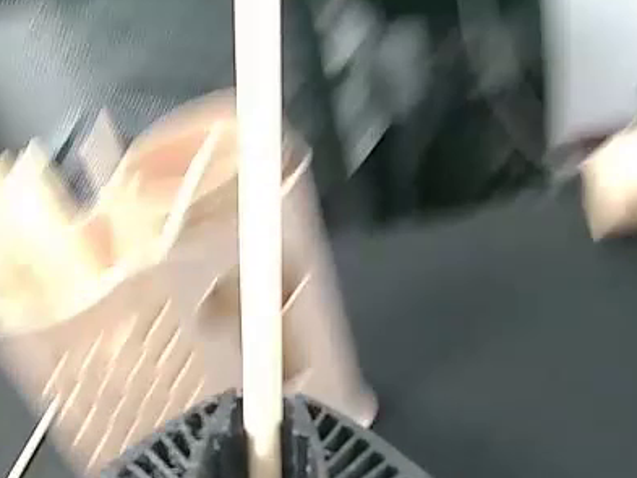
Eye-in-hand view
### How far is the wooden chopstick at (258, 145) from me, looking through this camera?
Maybe 12.3 cm.

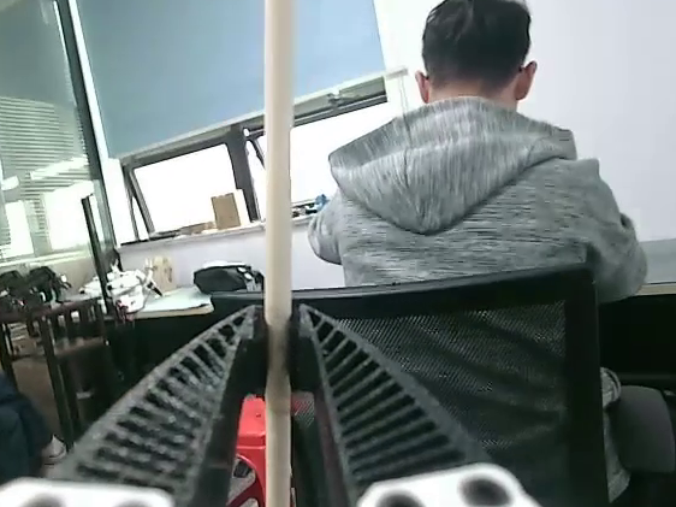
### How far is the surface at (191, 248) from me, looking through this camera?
Maybe 274.5 cm.

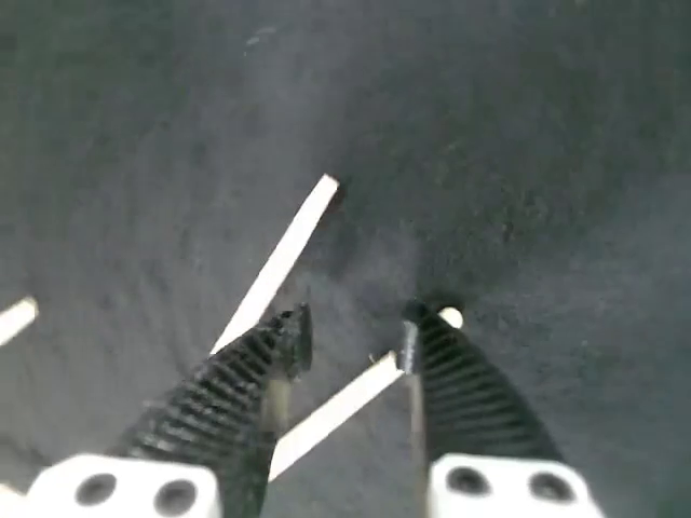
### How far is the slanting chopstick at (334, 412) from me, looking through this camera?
Maybe 14.7 cm.

